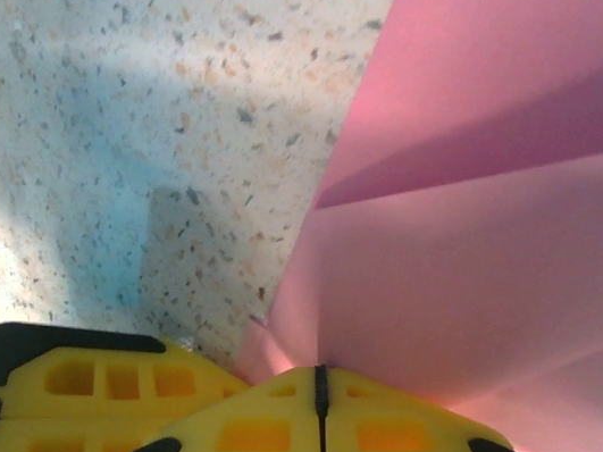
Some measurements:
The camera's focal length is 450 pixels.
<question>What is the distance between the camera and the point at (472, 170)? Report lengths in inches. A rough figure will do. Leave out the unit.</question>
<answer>3</answer>
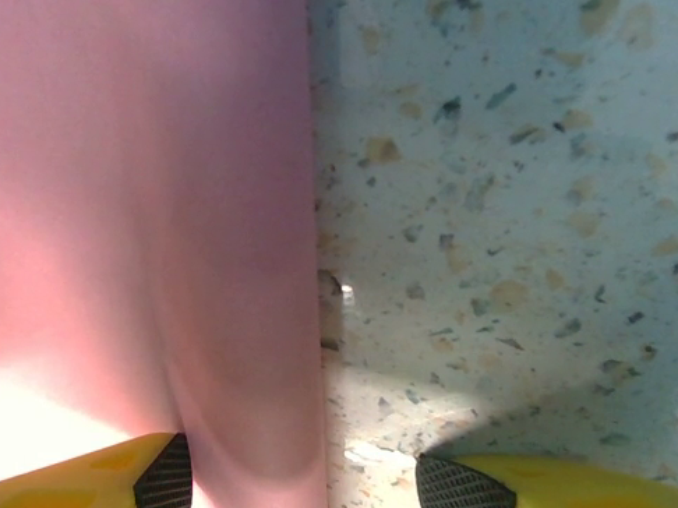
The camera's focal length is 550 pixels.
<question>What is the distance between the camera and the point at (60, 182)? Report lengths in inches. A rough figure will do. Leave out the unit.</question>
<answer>3</answer>
